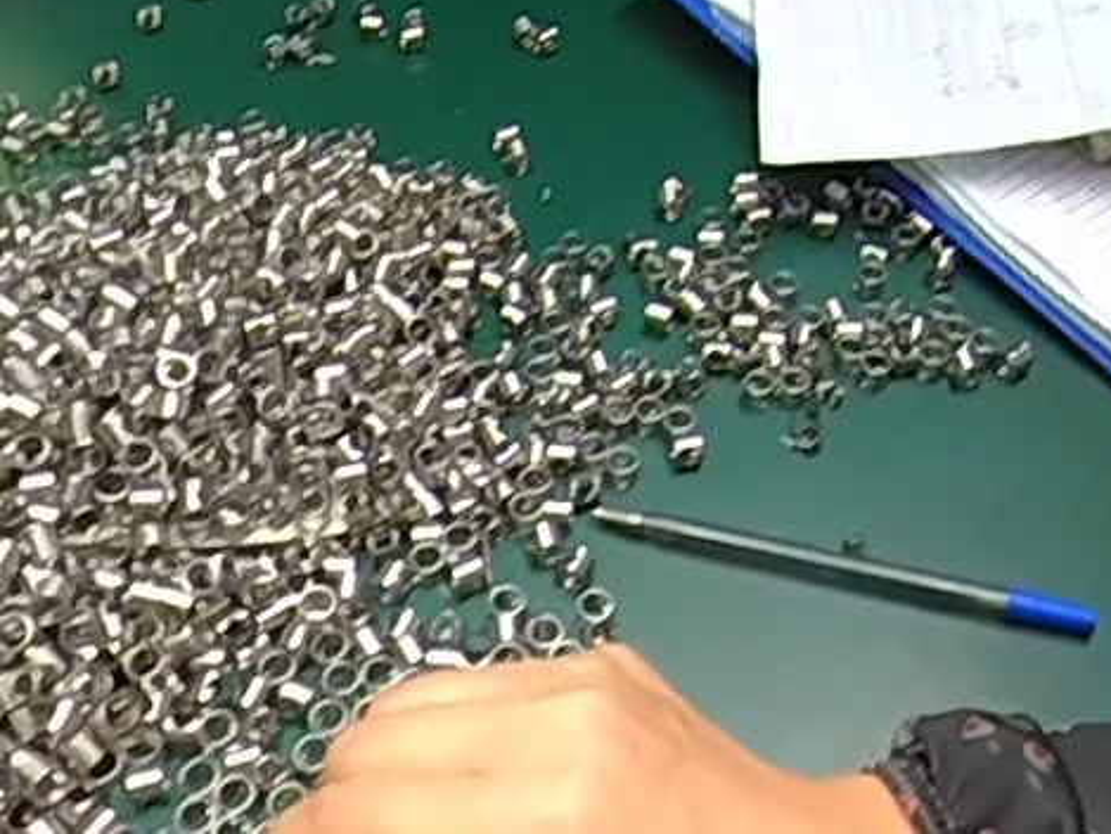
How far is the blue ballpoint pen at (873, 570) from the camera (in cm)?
38.0
